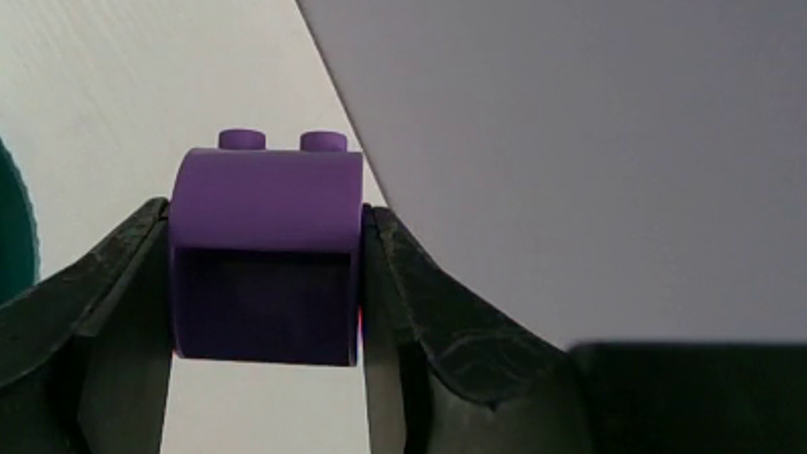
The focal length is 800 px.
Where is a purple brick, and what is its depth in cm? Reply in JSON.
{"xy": [262, 219], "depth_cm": 13.0}
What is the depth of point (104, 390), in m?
0.088
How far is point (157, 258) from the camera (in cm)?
11.9
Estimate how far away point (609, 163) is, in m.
0.357
